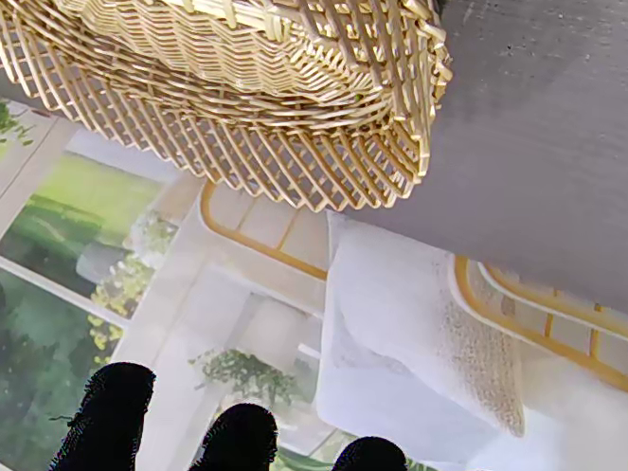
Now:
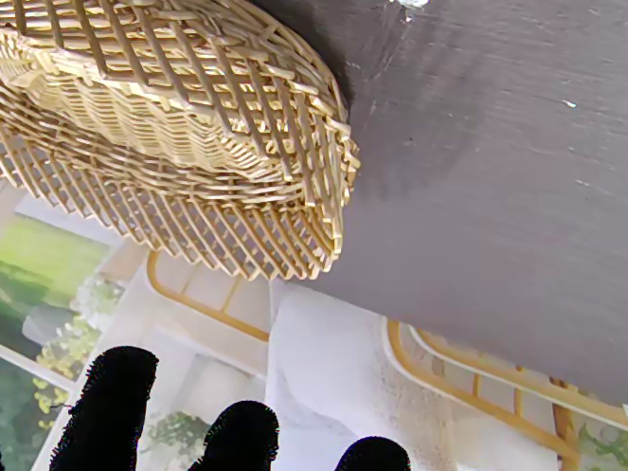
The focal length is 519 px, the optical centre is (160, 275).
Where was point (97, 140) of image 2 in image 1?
[154, 66]
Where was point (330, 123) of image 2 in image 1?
[423, 28]
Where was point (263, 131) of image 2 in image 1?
[352, 36]
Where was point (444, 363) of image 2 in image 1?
[515, 302]
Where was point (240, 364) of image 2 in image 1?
[296, 303]
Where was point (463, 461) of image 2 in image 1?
[531, 403]
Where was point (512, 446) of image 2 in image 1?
[585, 389]
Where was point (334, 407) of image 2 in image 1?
[394, 346]
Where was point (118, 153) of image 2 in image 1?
[177, 80]
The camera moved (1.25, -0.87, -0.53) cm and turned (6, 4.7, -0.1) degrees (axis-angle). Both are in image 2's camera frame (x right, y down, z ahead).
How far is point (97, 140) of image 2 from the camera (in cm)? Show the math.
In image 1: (154, 66)
Lens distortion: small
With the camera's turn undone = (154, 66) rotated by (-6, -4.7, 0.1) degrees = (113, 126)
Disparity in x = 113 - 97 = 16 px
Pixels from centre = 113 - 160 = -47 px
Depth = (focal length × move right - pixels from centre × move ahead) / disparity = (519 × 1.25 - (-47) × (-0.53)) / 16 = (648.75 - 24.91) / 16 = 623.84 / 16 = 39.0 cm
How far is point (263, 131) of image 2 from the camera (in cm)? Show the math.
In image 1: (352, 36)
Lens distortion: small
With the camera's turn undone = (352, 36) rotated by (-6, -4.7, 0.1) degrees = (299, 104)
Disparity in x = 299 - 263 = 36 px
Pixels from centre = 299 - 160 = 139 px
Depth = (focal length × move right - pixels from centre × move ahead) / disparity = (519 × 1.25 - 139 × (-0.53)) / 36 = (648.75 - (-73.67)) / 36 = 722.42 / 36 = 20.1 cm
